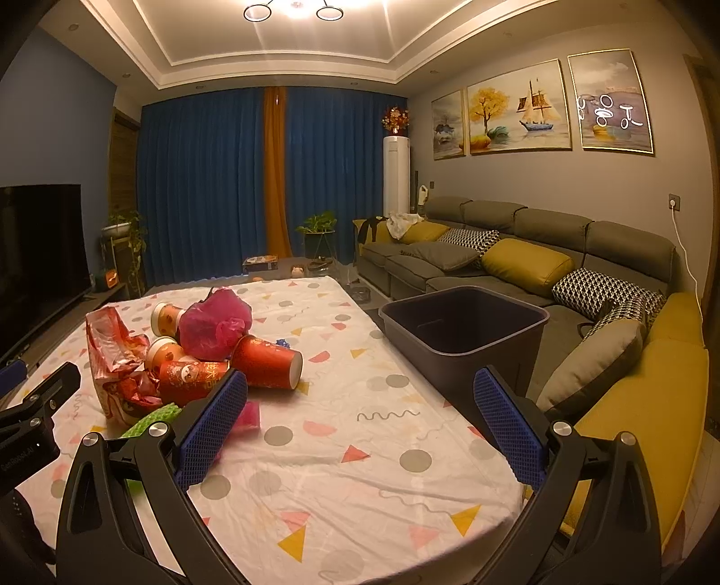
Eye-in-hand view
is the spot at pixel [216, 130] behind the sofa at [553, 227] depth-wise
yes
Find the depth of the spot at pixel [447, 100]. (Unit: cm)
The spot at pixel [447, 100] sits 247.2cm from the camera.
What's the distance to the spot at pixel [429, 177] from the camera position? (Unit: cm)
Relative to the camera, the spot at pixel [429, 177] sits at a depth of 314.9cm.
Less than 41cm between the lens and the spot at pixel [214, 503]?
yes
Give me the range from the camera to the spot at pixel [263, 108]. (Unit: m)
Along the camera's viewing axis, the spot at pixel [263, 108] is 2.713m out.
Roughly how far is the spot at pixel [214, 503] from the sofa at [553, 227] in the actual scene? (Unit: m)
Measured point to point, the spot at pixel [214, 503] and the sofa at [553, 227] are 2.049m apart.
